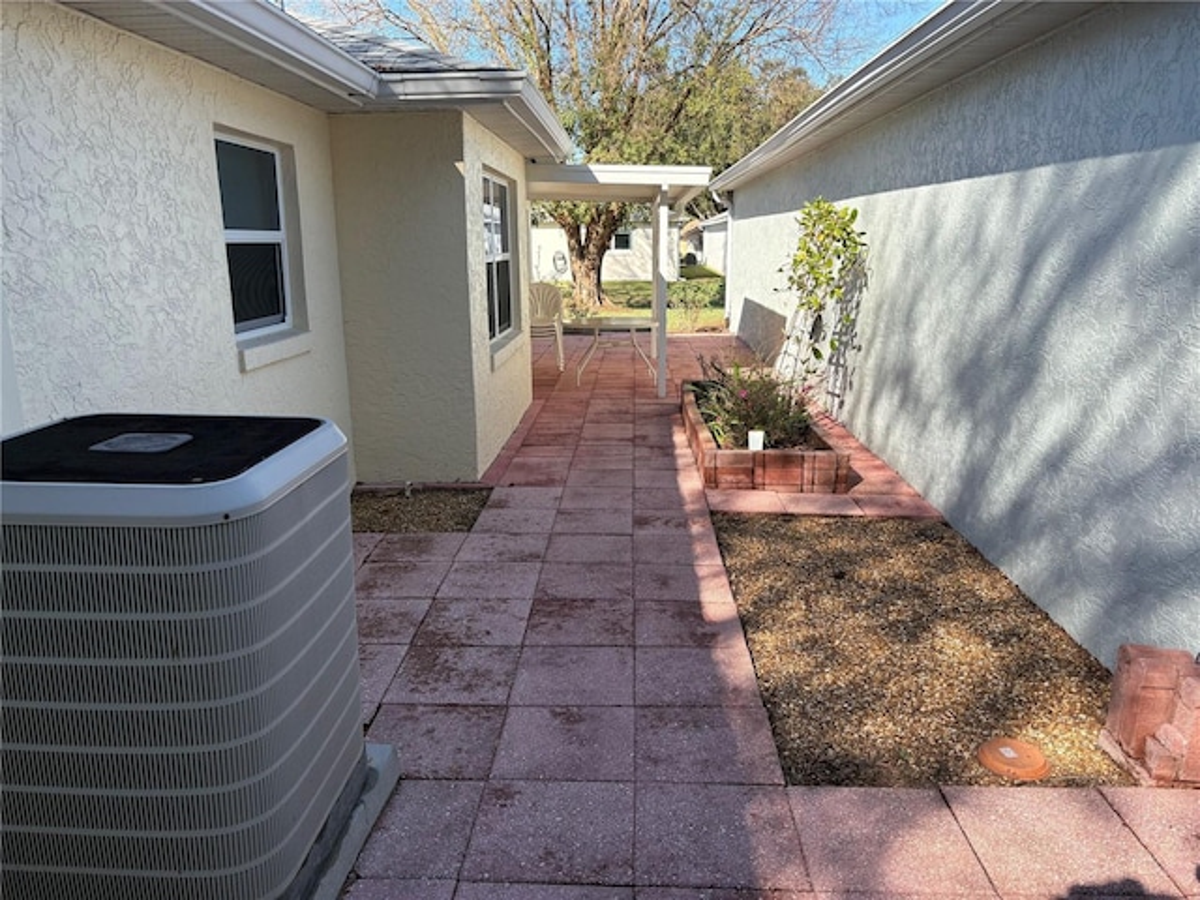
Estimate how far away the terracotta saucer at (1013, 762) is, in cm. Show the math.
Edges: (978, 749), (1048, 773)
Physical size ~ 24.4 cm
Size in pixels = sqrt((1048 - 978)**2 + (773 - 749)**2) = 74 px
Focal length ~ 850 px
Distance from the camera = focal length * physical size / size in pixels = 850 * 24.4 / 74 = 280.3 cm
